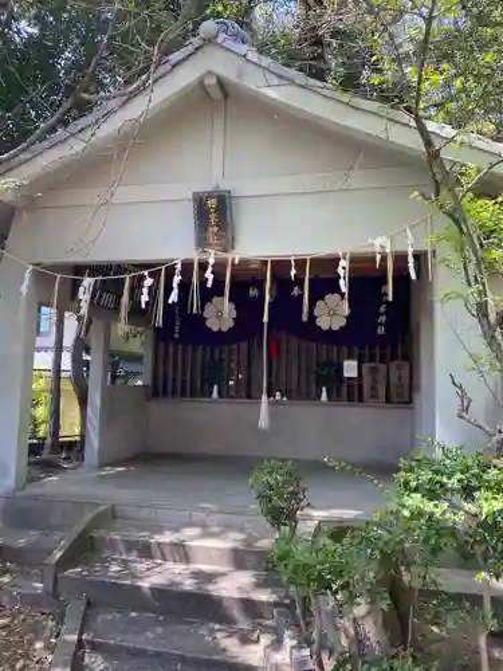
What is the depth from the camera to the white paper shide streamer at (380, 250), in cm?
541.0
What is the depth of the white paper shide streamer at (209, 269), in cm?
584.4
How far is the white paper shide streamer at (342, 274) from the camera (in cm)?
547.3
